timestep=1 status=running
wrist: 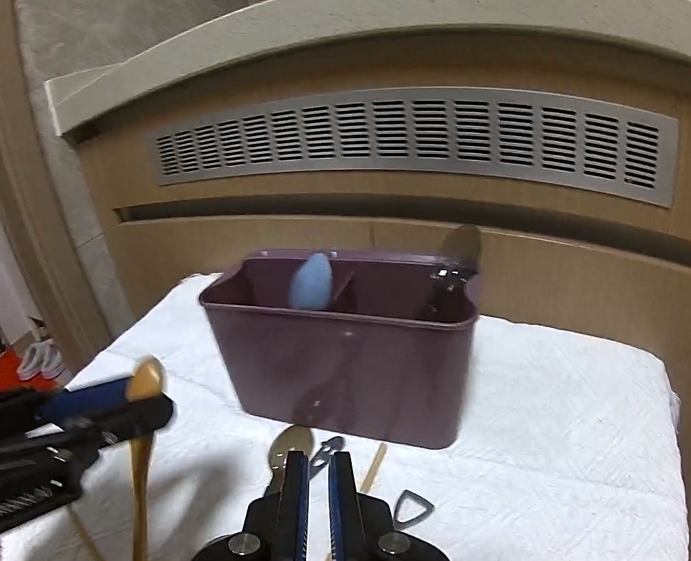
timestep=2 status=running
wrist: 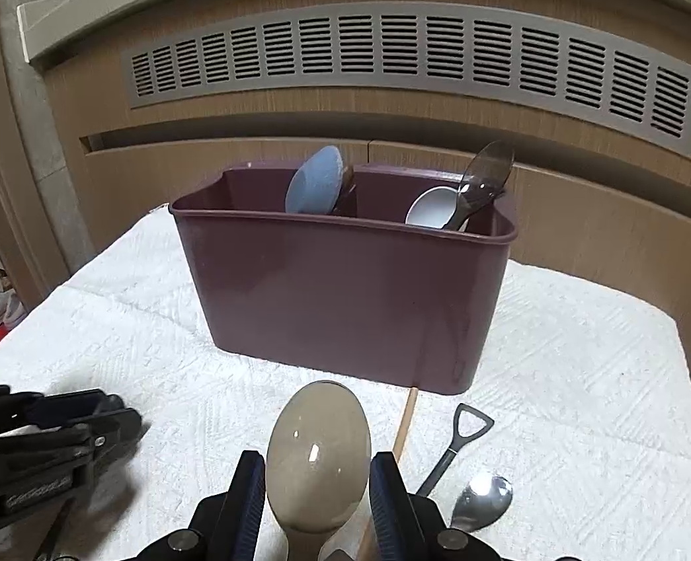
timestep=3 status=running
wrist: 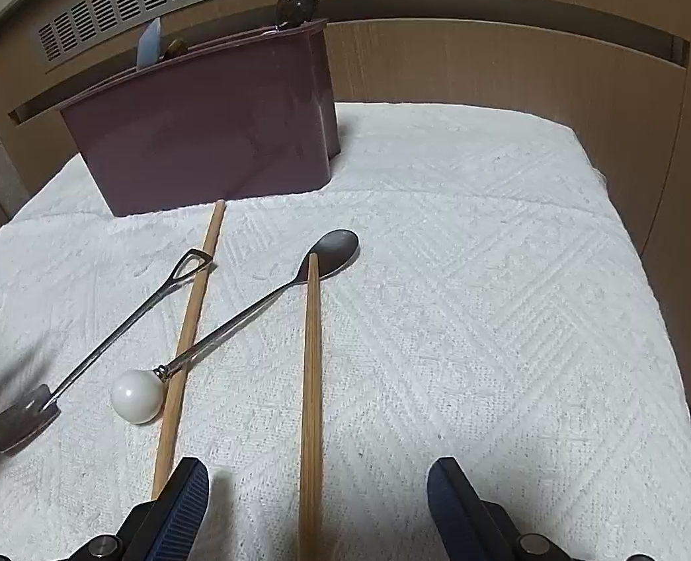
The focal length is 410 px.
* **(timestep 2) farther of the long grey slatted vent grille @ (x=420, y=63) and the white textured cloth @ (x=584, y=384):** long grey slatted vent grille
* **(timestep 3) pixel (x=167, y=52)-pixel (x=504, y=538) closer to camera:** pixel (x=504, y=538)
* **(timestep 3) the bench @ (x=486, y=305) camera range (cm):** 16.6
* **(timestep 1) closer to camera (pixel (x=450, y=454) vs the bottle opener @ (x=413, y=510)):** bottle opener @ (x=413, y=510)
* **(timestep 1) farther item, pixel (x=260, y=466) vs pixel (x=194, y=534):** pixel (x=260, y=466)
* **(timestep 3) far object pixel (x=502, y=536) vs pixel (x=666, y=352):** pixel (x=666, y=352)
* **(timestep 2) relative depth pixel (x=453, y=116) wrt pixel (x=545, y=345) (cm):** 5.2
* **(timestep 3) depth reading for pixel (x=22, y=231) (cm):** 32.2
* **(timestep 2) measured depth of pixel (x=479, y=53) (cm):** 27.5
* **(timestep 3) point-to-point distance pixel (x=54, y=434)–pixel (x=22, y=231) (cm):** 29.8
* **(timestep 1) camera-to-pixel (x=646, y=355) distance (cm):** 31.1
